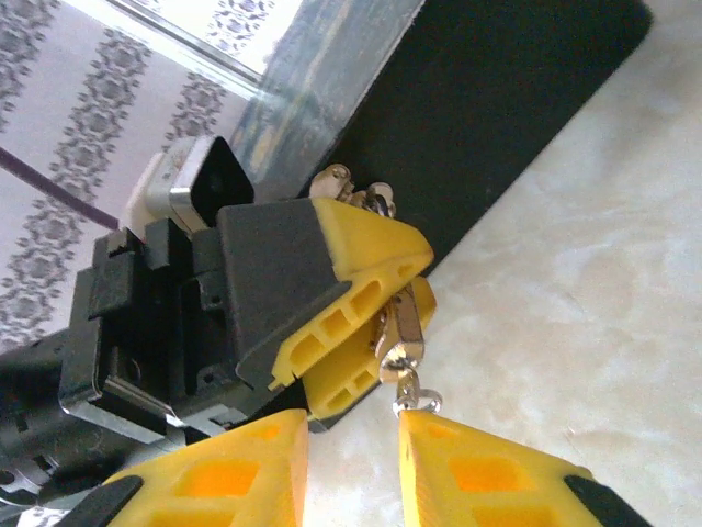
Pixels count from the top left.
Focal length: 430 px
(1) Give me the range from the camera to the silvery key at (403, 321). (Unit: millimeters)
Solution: Approximately 132 millimeters.
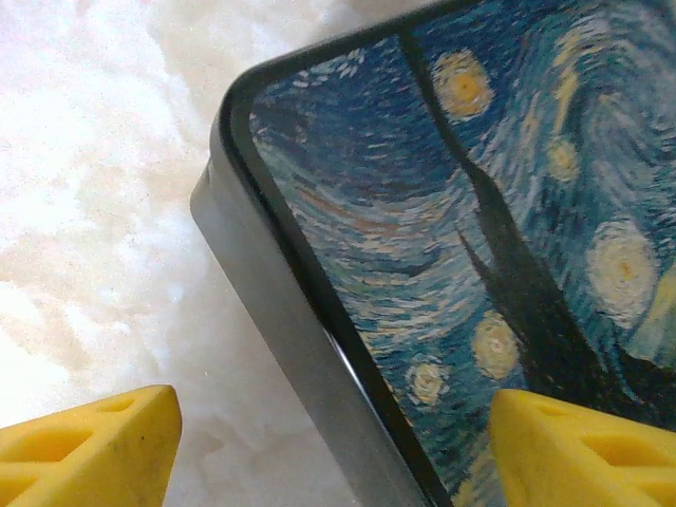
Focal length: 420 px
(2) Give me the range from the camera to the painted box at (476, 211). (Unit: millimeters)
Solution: Approximately 101 millimeters.
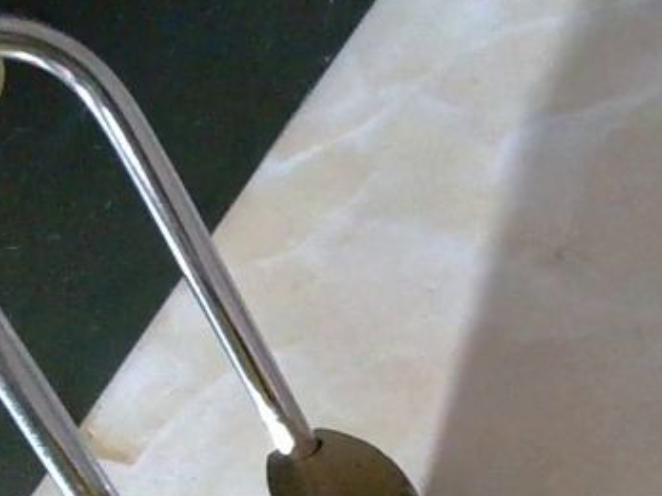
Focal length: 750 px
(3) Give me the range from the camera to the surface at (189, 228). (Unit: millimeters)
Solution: Approximately 79 millimeters.
